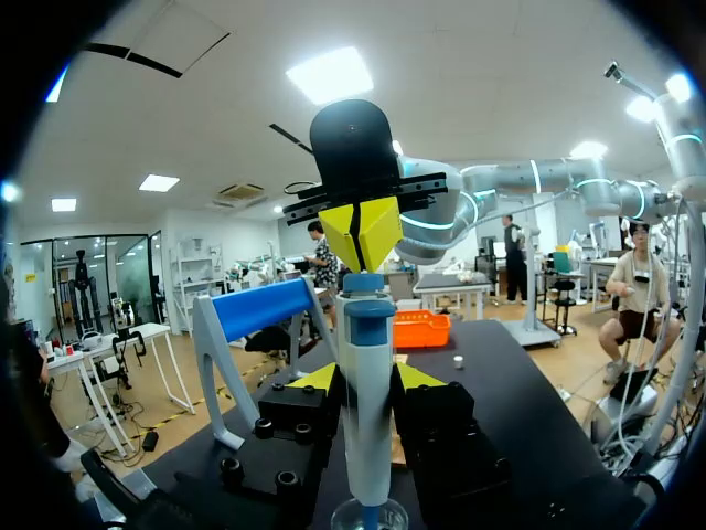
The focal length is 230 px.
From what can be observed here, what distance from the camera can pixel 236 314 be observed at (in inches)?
11.93

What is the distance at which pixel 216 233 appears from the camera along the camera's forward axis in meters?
4.500

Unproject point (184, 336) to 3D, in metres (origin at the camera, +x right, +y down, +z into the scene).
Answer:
(-3.399, 1.135, 3.369)

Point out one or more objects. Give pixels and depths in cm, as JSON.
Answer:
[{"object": "pipette", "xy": [366, 424], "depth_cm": 9.0}]

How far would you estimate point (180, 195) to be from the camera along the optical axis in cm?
309.2

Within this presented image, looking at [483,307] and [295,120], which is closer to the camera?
[295,120]

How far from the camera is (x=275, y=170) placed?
10.706ft

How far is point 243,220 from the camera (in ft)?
17.303

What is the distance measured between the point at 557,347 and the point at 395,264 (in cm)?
316.8

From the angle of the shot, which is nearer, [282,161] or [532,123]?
[532,123]

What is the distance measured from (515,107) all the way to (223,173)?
160.81 inches

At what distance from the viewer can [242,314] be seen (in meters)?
0.313

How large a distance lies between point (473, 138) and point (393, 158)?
11.536 ft

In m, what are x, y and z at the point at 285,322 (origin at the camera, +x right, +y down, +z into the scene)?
(-0.656, 0.387, 1.839)

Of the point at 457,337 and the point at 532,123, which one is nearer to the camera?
the point at 457,337

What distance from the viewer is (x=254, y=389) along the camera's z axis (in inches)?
70.67

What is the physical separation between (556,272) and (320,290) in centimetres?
277.7

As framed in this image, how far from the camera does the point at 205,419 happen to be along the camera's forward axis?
1239 mm
